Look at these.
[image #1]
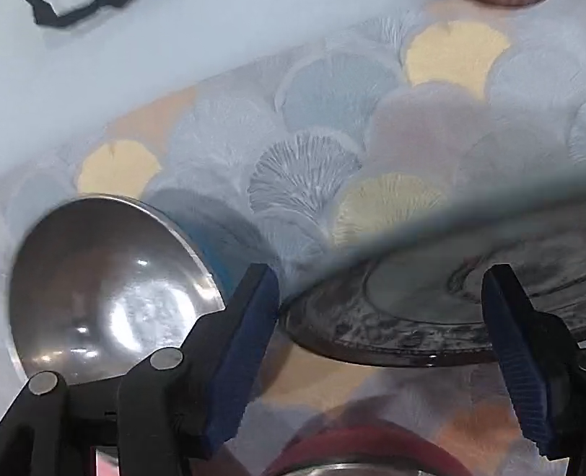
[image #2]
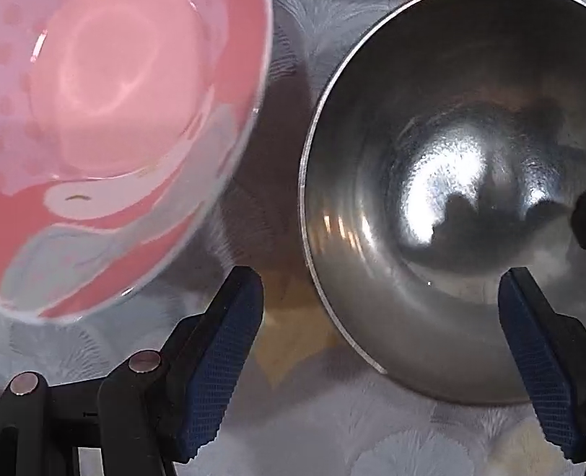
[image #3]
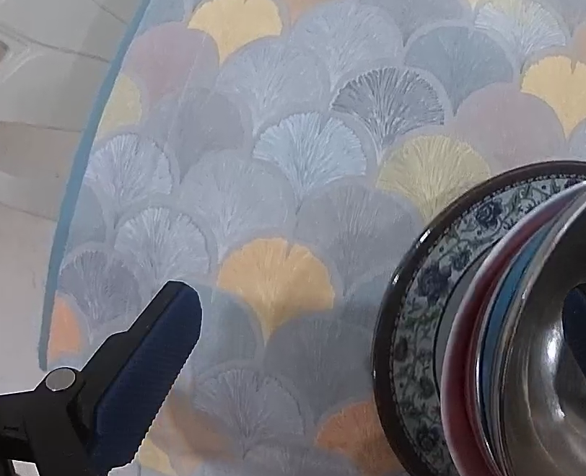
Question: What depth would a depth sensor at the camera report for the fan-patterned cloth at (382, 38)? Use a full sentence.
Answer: The fan-patterned cloth at (382, 38) is at a depth of 21.4 centimetres.

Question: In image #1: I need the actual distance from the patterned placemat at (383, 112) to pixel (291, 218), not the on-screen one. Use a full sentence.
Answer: Taking depth into account, the patterned placemat at (383, 112) and pixel (291, 218) are 7.3 centimetres apart.

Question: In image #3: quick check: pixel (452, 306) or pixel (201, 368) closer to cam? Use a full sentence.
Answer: Weighing pixel (452, 306) against pixel (201, 368) for camera distance, the nearer is pixel (452, 306).

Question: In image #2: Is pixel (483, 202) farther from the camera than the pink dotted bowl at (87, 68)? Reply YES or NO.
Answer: NO

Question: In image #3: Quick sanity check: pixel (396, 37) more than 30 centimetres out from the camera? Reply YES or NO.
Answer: NO

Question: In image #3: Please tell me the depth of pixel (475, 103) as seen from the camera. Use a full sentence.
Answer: By my estimate, pixel (475, 103) is 20.3 centimetres from the camera.

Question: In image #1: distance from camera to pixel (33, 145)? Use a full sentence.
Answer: Pixel (33, 145) sits 26.4 centimetres from the camera.

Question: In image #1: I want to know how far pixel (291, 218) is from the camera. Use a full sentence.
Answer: By my estimate, pixel (291, 218) is 23.0 centimetres from the camera.

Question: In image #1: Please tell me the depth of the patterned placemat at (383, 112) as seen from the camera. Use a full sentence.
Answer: The patterned placemat at (383, 112) sits 21.7 centimetres from the camera.

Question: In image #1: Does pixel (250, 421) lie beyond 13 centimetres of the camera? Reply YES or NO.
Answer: YES

